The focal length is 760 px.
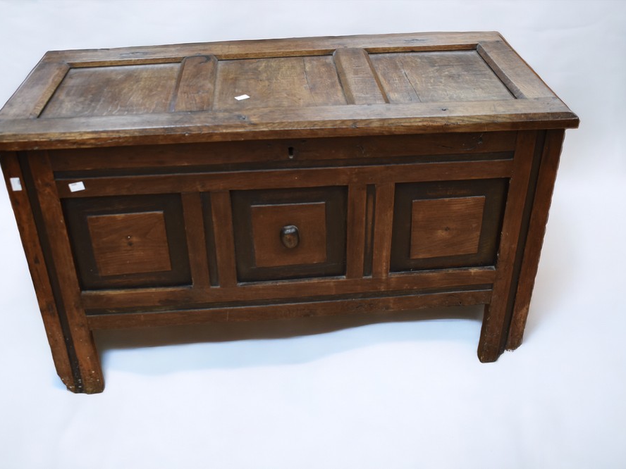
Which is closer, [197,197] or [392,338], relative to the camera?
[197,197]

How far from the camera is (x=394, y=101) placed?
2.15 meters

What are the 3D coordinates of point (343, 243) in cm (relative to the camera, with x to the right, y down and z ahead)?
(9, 3, 224)

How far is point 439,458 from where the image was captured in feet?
6.97

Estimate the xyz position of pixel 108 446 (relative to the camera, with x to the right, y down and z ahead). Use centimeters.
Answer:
(-59, 61, 218)

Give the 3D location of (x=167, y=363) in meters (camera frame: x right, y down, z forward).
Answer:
(-0.47, 0.42, 2.47)

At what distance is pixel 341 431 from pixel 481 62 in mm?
1232

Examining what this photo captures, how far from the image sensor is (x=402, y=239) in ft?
7.35

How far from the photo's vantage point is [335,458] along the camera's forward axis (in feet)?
7.01

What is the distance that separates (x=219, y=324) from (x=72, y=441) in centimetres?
64

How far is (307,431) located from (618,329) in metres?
1.13

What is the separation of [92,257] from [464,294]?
112 centimetres

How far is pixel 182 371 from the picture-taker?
2.44 metres

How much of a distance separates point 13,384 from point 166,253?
697 millimetres

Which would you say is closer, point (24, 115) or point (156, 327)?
point (24, 115)

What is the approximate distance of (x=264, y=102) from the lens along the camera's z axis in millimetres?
2147

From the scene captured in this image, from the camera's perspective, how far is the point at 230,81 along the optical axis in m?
2.31

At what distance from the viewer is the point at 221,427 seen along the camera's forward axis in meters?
2.24

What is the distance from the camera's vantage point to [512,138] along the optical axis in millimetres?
2086

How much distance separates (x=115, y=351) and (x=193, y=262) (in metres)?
0.53

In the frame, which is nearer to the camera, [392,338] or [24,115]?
[24,115]
